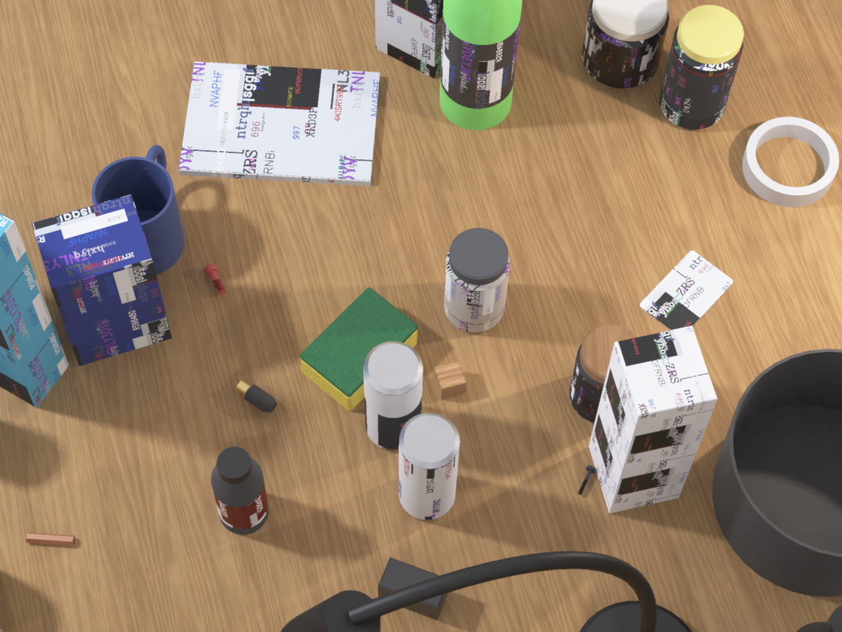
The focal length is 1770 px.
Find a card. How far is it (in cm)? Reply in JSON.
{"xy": [686, 292], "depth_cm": 176.3}
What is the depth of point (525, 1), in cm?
192.5
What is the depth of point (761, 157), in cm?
183.8
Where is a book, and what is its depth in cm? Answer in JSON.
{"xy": [281, 123], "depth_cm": 183.6}
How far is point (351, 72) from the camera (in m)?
1.867
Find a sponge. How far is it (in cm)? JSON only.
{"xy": [352, 345], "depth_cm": 168.9}
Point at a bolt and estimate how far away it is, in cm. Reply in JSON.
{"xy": [215, 278], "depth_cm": 175.2}
